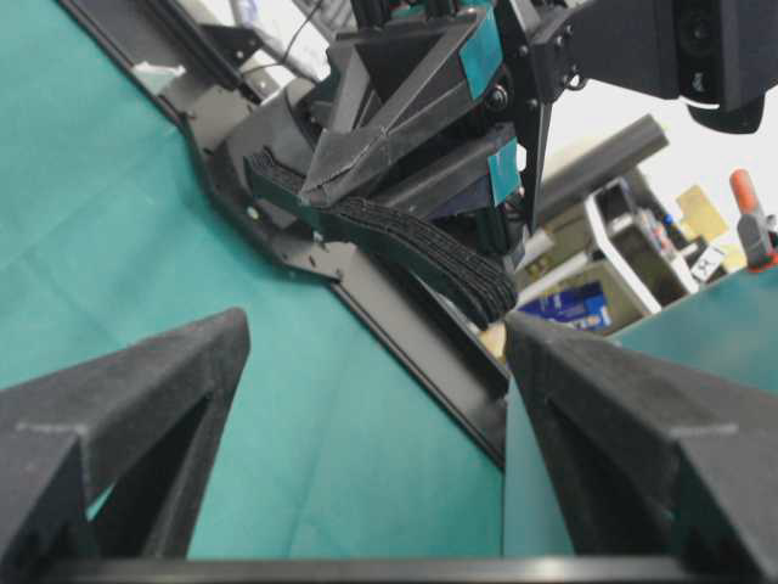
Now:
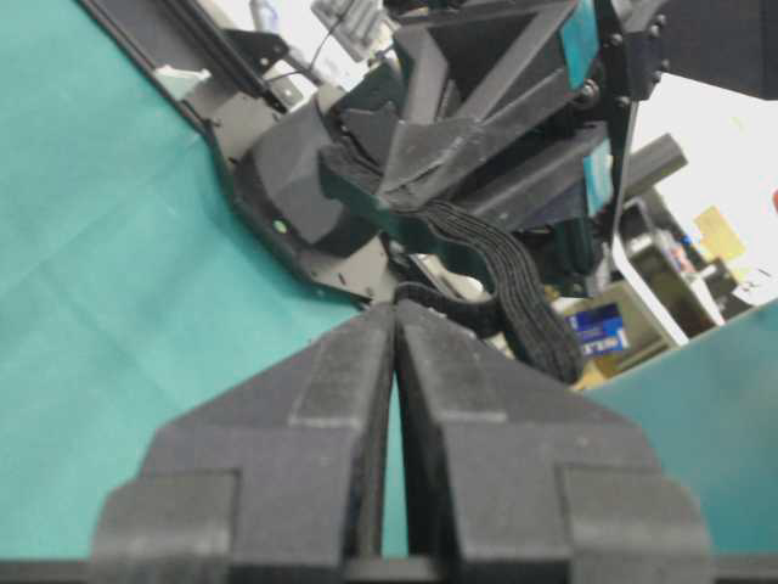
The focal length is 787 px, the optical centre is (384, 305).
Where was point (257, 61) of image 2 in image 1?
[233, 54]
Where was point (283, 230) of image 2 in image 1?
[256, 216]
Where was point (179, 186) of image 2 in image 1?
[155, 177]
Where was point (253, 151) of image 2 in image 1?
[227, 142]
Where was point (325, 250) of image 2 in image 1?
[295, 234]
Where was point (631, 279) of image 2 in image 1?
[612, 258]
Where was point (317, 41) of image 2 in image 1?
[294, 31]
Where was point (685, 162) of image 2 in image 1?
[665, 143]
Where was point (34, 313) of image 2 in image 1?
[21, 295]
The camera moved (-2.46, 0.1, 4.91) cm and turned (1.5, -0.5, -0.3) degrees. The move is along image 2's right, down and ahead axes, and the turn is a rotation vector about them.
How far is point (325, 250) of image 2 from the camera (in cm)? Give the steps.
Match in image 1: (295, 234)
Lens distortion: small
Without the rotation = (295, 234) rotated by (-1.5, 0.5, 0.3) degrees = (302, 254)
Disparity in x = 302 − 325 = -23 px
Pixels from centre = 302 − 384 = -82 px
Depth = (focal length × move right − pixels from centre × move ahead) ÷ disparity = (787 × (-2.46) − (-82) × 4.91) ÷ (-23) = (-1936.02 − (-402.62)) ÷ (-23) = -1533.4 ÷ (-23) = 66.7 cm
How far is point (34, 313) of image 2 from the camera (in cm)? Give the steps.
Match in image 1: (21, 295)
Lens distortion: small
Without the rotation = (21, 295) rotated by (-1.5, 0.5, 0.3) degrees = (29, 314)
Disparity in x = 29 − 34 = -5 px, too small to triangulate
Depth ≈ 40.5 cm
